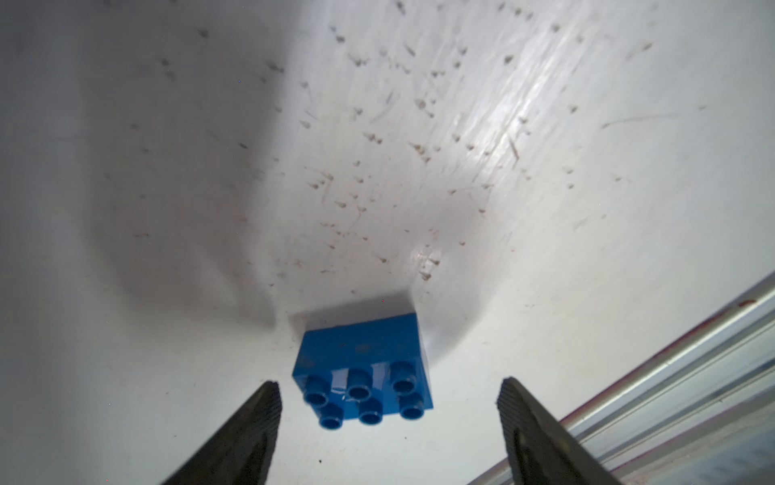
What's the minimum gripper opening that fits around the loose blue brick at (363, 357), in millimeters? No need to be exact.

47

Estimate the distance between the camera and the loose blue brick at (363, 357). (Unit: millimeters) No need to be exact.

98

